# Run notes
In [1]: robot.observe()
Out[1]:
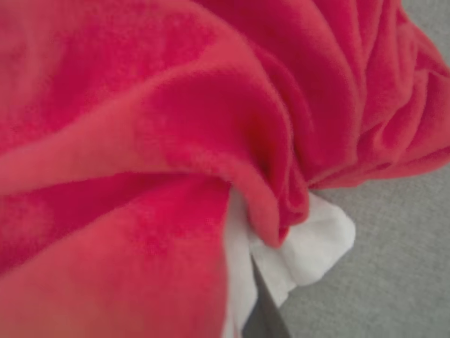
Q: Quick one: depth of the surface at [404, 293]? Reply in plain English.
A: Its depth is about 9.9 cm.
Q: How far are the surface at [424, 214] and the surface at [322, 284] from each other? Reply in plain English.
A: It's about 5.4 cm.
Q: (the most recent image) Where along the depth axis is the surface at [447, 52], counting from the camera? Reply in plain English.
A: Estimated at 11.6 cm.
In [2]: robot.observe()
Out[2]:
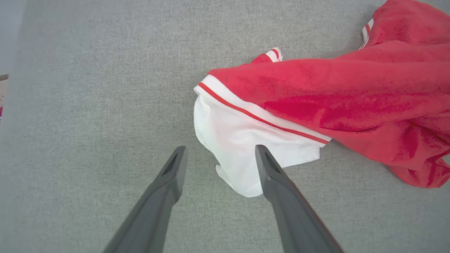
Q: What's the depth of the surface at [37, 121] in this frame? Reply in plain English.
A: Looks like 18.7 cm.
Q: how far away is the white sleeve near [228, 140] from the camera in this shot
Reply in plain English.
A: 14.5 cm from the camera.
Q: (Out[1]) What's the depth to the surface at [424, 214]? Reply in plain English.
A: Close to 10.4 cm.
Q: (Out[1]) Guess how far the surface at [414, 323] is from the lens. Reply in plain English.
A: It's 9.8 cm away.
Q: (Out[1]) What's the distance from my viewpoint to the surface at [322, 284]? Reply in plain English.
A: About 9.9 cm from the camera.
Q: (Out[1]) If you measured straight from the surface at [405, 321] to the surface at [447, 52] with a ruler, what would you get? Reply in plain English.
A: Best guess: 12.7 cm.
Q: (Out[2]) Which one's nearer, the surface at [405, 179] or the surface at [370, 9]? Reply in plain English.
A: Going with the surface at [405, 179].
